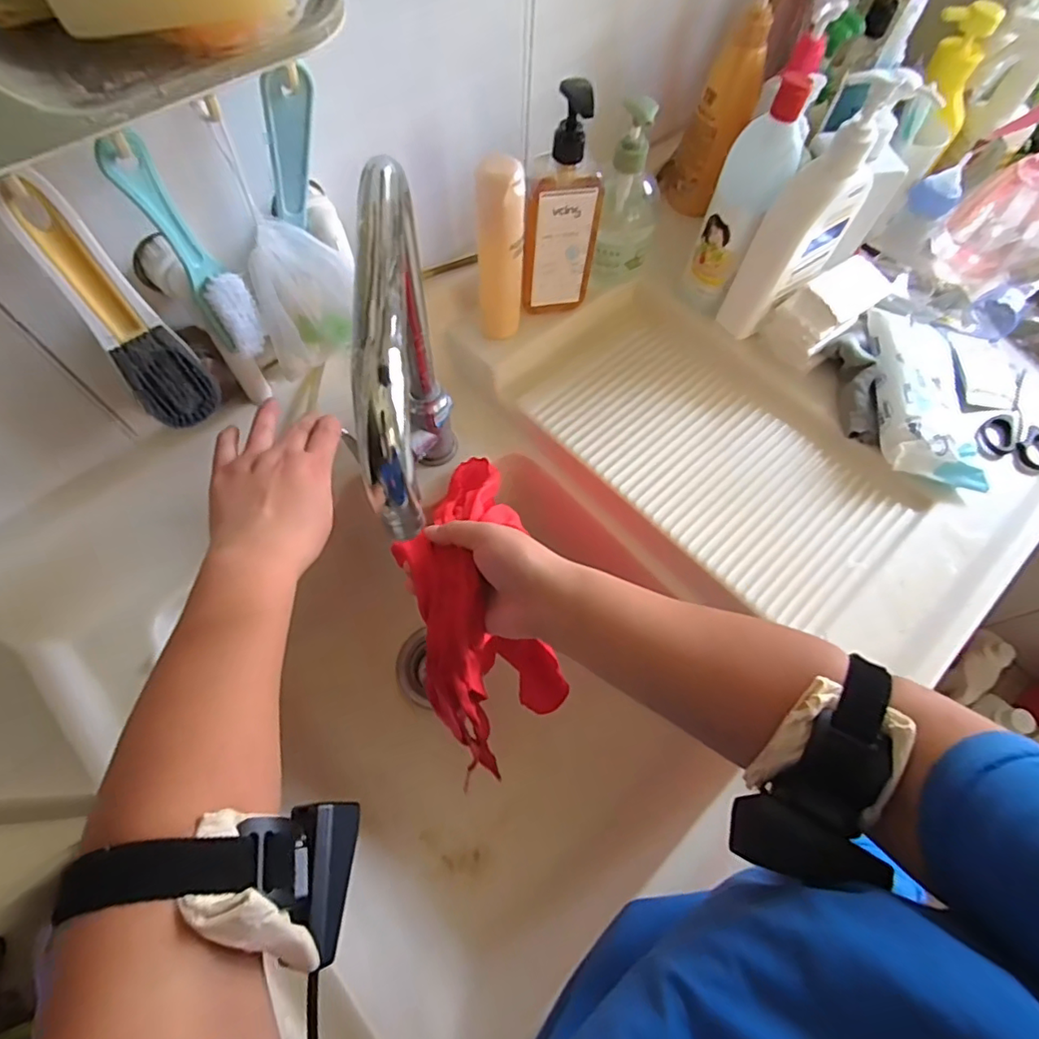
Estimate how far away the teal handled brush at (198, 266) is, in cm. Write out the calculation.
Opposite edges: (108, 135), (262, 353)
True span across the view: about 17.3 cm
Span in pixels = sqrt((262 - 108)^2 + (353 - 135)^2) = 267 px
Focal length: about 550 px
Distance from the camera = focal length * true span / span in pixels = 550 * 17.3 / 267 = 35.6 cm
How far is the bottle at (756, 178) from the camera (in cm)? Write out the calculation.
Opposite edges: (812, 77), (683, 297)
True span across the view: about 24.3 cm
Span in pixels = sqrt((812 - 683)^2 + (297 - 77)^2) = 255 px
Distance from the camera = focal length * true span / span in pixels = 550 * 24.3 / 255 = 52.4 cm
